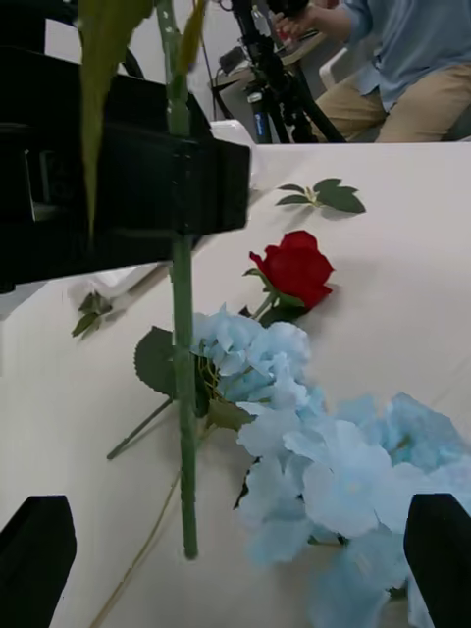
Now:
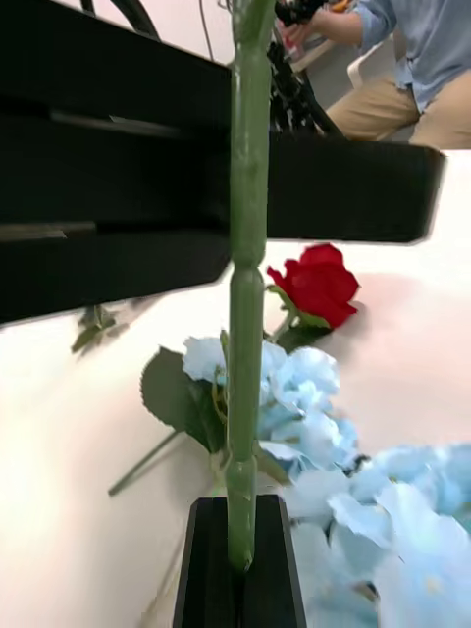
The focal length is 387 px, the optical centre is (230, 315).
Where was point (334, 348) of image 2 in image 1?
[308, 325]
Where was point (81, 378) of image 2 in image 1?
[81, 359]
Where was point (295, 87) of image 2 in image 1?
[286, 81]
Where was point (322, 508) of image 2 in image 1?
[277, 442]
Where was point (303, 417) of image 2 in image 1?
[274, 380]
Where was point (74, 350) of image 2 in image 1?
[75, 334]
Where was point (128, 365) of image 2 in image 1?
[124, 346]
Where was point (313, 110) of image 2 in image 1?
[304, 103]
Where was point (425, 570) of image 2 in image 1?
[347, 477]
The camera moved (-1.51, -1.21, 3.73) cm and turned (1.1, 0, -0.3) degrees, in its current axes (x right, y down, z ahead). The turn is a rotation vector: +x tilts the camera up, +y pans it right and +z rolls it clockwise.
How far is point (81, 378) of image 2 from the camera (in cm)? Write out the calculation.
Same point in image 1: (81, 359)
Lens distortion: small
Corrected for the turn = (81, 359) rotated by (-1.1, 0, 0.3) degrees = (80, 366)
Shift in y = 366 - 378 = -12 px
Pixels from centre = 366 - 315 = 51 px
Depth = (focal length * move down - pixels from centre * move ahead) / shift = (387 * (-1.21) - 51 * 3.73) / (-12) = (-468.27 - 190.23) / (-12) = -658.5 / (-12) = 54.9 cm
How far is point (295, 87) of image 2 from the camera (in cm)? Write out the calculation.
Same point in image 1: (286, 81)
Lens distortion: small
Corrected for the turn = (286, 81) rotated by (-1.1, 0, 0.3) degrees = (287, 91)
Shift in x = 287 - 295 = -8 px, too small to triangulate
Depth by eye ≈ 93.0 cm
